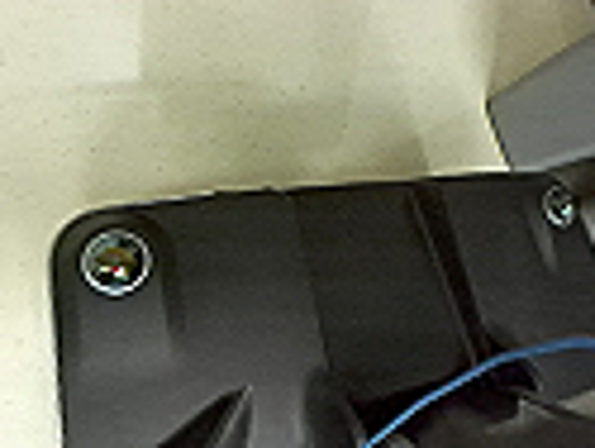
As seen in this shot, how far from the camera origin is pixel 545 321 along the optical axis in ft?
1.655

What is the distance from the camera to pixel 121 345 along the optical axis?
37.0 centimetres

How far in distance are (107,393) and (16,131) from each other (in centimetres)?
45.6

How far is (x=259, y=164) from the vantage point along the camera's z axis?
2.455 feet

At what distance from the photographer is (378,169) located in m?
0.830

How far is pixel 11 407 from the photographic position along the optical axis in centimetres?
56.6

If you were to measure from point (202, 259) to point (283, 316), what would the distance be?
9.3 cm

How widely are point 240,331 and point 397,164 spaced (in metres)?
0.557

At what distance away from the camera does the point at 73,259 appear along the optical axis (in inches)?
14.51

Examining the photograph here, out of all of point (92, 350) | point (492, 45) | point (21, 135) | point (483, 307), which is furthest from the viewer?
point (492, 45)

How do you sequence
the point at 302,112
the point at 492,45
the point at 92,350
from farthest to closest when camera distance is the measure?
the point at 492,45 > the point at 302,112 > the point at 92,350

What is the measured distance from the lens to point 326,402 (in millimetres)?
394

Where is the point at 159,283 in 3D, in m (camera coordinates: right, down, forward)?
(-0.122, 0.053, 0.389)

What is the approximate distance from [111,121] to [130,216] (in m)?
0.350

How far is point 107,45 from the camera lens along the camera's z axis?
0.698 metres

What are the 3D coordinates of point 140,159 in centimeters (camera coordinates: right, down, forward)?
(-24.2, -10.0, 67.9)

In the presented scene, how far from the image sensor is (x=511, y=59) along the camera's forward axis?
3.350 feet

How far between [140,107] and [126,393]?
47.7cm

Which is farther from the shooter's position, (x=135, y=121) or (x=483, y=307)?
(x=135, y=121)

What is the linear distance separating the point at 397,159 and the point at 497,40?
1.475 ft

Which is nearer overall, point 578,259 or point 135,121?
point 578,259

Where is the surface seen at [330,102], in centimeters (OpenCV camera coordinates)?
(6.4, -23.2, 82.4)

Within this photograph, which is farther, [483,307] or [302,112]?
[302,112]
